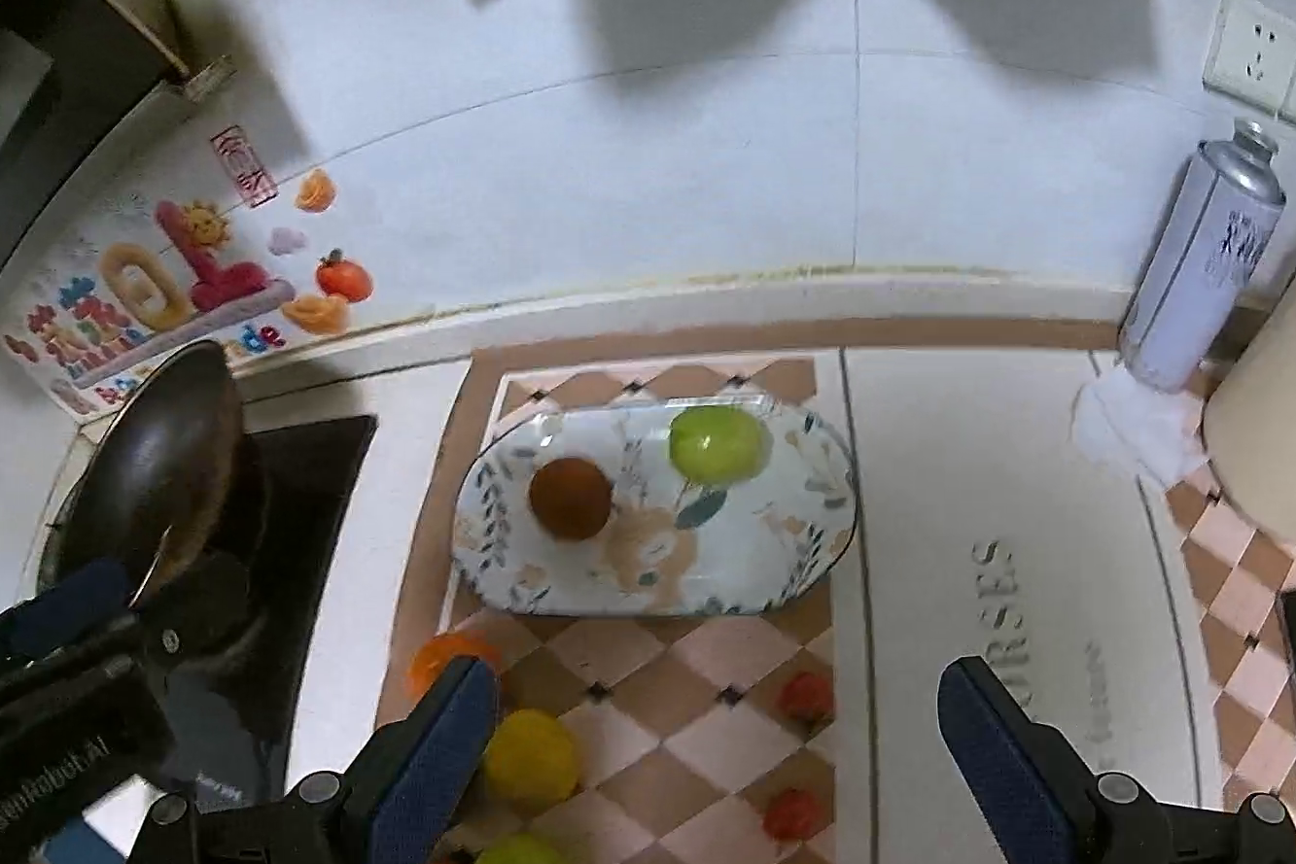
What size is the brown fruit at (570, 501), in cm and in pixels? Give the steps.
Physical size ≈ 5.3 cm
Opposite edges: (570, 458), (570, 540)
Size in the image = 540 - 458 = 82 px
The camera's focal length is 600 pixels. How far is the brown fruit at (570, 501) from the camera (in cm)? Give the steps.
Depth = focal length · physical size / size in the image = 600 · 5.3 / 82 = 38.8 cm
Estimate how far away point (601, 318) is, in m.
0.493
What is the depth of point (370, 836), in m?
0.061
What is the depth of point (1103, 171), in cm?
33.4
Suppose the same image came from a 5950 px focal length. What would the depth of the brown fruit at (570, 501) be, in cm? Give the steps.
Depth = focal length · physical size / size in the image = 5950 · 5.3 / 82 = 384.6 cm
